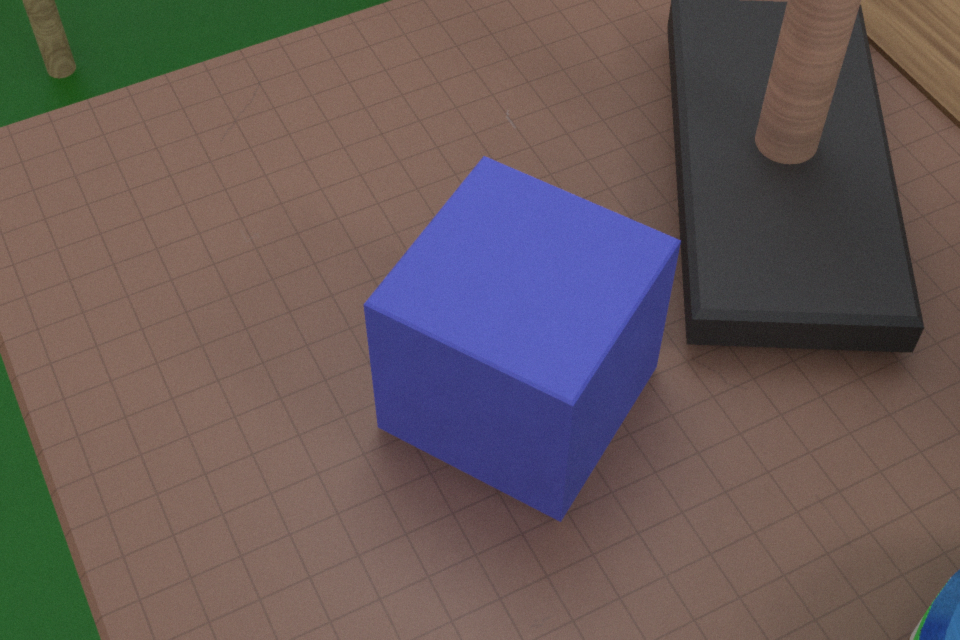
Taking depth into account, what's the distance between the surface at [657, 358] and the cube at [519, 333]?
[a] 13 centimetres
[b] 7 centimetres
Answer: [b]
Please tell me the depth of the cube at [519, 333] as seen from the camera.
[a] 61 centimetres
[b] 6 centimetres
[c] 28 centimetres
[d] 13 centimetres
Answer: [c]
the depth at the surface at [802, 249]?
[a] 34 centimetres
[b] 66 centimetres
Answer: [a]
Which object, the surface at [612, 245] or the surface at [897, 229], has more distance to the camera?
[a] the surface at [897, 229]
[b] the surface at [612, 245]
Answer: [a]
Find the depth of the surface at [450, 385].
[a] 52 centimetres
[b] 92 centimetres
[c] 29 centimetres
Answer: [c]
